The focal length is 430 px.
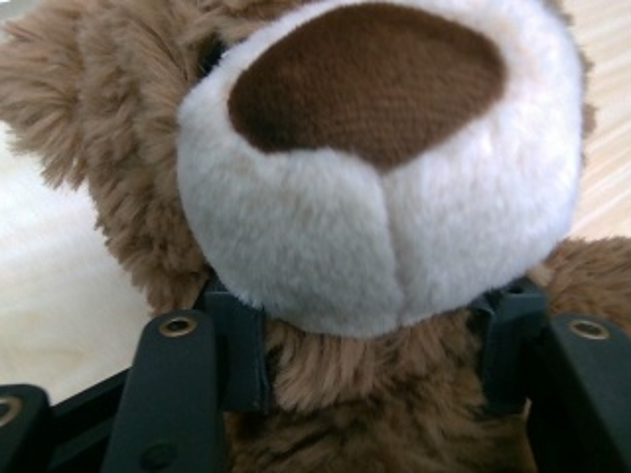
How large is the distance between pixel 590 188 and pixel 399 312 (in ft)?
0.667

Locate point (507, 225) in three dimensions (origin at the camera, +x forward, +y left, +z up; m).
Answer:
(0.070, -0.031, 0.002)

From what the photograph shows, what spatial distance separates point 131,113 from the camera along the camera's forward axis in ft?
0.291

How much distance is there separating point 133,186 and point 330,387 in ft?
0.191

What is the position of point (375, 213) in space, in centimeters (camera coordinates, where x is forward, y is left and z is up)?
(6.7, -0.9, 0.4)

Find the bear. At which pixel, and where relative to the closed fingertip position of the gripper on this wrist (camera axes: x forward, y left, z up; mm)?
[375,198], offset (-47, 1, 13)

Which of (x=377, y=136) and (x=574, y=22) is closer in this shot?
(x=377, y=136)

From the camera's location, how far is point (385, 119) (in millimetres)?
66

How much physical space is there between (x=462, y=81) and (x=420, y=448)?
6.5cm

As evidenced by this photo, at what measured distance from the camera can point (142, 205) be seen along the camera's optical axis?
0.300 ft

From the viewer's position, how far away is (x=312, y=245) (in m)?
0.071

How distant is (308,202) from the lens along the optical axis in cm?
6.9

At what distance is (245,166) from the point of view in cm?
7.1

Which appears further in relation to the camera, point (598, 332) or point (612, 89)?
point (612, 89)

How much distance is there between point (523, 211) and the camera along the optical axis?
69 mm

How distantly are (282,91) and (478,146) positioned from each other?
0.032 meters

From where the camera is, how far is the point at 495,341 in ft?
0.259

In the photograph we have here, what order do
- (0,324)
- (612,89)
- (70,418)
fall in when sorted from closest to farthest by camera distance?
(70,418)
(0,324)
(612,89)
